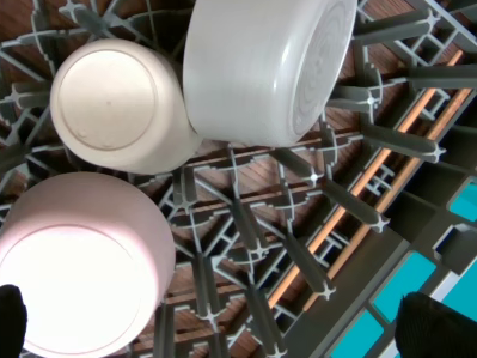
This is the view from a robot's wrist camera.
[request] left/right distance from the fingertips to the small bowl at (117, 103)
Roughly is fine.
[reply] 4 centimetres to the left.
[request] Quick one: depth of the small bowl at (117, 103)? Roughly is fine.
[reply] 17 centimetres.
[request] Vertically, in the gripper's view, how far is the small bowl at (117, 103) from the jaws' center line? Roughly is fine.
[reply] 2 centimetres up.
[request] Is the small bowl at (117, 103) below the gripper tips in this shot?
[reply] No.
